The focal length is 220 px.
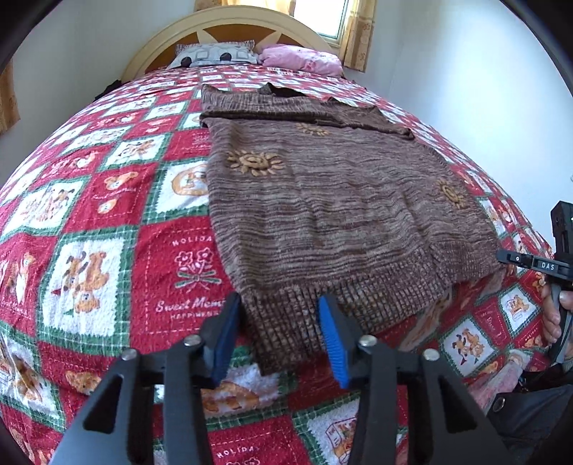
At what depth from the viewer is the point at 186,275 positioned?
124 mm

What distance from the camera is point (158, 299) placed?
4.42 inches

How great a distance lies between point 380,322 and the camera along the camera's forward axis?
121 mm

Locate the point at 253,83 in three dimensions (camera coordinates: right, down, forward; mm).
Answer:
(-80, -489, 536)

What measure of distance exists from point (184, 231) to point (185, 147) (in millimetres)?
141

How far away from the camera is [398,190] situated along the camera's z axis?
0.668 feet

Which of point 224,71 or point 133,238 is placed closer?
point 133,238

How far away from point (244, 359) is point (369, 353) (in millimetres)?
64

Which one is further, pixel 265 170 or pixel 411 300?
pixel 265 170

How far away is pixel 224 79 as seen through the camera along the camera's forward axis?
23.83 inches

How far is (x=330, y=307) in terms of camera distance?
0.339 feet

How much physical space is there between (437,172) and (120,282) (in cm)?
40.8

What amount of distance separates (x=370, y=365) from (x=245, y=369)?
0.065 meters

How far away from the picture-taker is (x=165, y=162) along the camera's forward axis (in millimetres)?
199

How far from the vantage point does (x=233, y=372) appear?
9.9 centimetres

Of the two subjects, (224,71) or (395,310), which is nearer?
(395,310)

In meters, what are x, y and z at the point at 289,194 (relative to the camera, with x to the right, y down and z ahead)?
(0.008, -0.040, 0.177)

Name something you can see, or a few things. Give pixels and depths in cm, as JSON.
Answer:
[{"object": "brown knitted sweater", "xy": [322, 200], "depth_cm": 17.7}, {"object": "pink pillow", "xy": [301, 59], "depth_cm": 106.3}]
